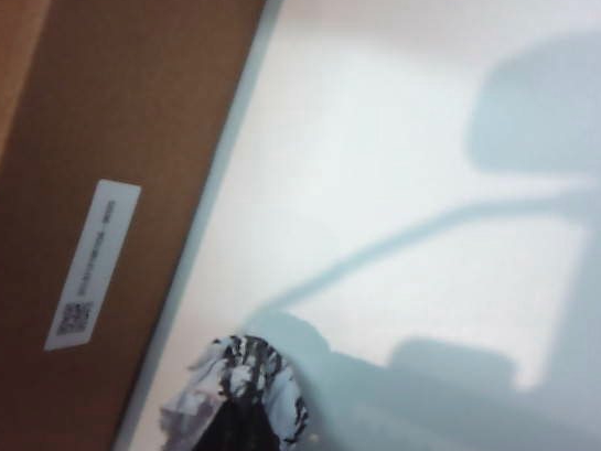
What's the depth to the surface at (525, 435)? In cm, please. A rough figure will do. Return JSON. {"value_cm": 11}
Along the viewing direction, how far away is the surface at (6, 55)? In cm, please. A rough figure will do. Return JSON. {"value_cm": 20}
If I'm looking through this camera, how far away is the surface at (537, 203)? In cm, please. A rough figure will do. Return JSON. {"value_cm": 11}
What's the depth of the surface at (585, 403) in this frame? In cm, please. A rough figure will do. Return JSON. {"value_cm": 10}
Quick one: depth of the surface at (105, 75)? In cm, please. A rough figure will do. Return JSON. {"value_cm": 11}
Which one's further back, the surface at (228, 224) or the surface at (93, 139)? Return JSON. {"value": "surface at (228, 224)"}
